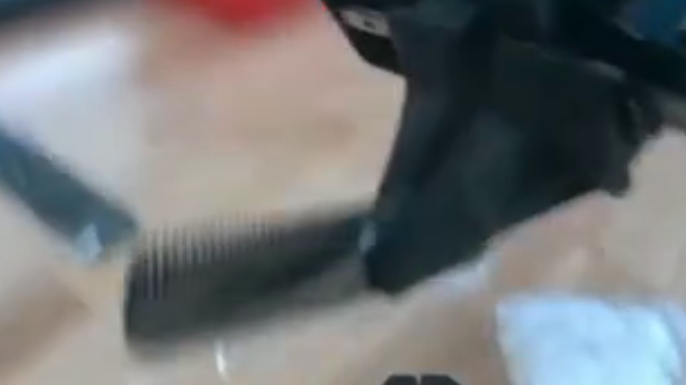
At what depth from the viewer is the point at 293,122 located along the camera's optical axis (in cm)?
41.7

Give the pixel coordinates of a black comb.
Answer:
[239,278]

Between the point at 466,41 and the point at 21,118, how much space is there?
27.1 centimetres

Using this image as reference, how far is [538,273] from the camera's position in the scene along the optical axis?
1.104ft

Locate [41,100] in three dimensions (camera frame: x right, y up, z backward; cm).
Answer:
(-16.3, 4.9, -40.6)

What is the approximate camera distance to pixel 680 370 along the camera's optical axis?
0.29m

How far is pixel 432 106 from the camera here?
8.54 inches

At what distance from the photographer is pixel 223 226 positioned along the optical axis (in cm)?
33.9

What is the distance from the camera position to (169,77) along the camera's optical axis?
44.3 cm

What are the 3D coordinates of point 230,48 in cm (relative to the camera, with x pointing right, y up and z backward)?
(-7.2, 9.0, -48.2)

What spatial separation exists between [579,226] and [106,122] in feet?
0.83

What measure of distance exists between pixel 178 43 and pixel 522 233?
0.25m

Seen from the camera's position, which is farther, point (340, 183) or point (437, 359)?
point (340, 183)

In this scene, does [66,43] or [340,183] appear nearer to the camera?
[340,183]

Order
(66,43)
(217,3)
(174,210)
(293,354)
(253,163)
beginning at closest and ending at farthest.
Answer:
(293,354) → (174,210) → (253,163) → (66,43) → (217,3)

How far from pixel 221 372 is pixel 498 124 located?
13.8 cm

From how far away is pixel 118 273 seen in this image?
1.006 feet

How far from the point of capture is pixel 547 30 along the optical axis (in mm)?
200
